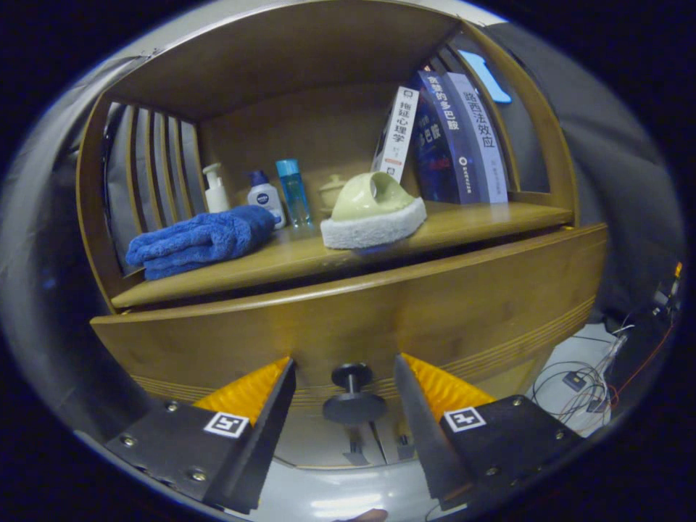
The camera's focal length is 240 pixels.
the dark cap at column 258, row 178 vs the point at column 296, row 278 closest: the point at column 296, row 278
farther item, the white pump bottle at column 215, row 189 vs the point at column 357, row 192: the white pump bottle at column 215, row 189
the point at column 422, row 320 observed depth: 13.9 cm
the point at column 306, row 365 distance from viewpoint: 14.4 cm
the dark cap at column 258, row 178 → the point at column 357, row 192 length: 31.7 cm
range to the point at column 478, row 144: 25.4 cm
camera-to-point at column 420, row 235 distance: 17.2 cm
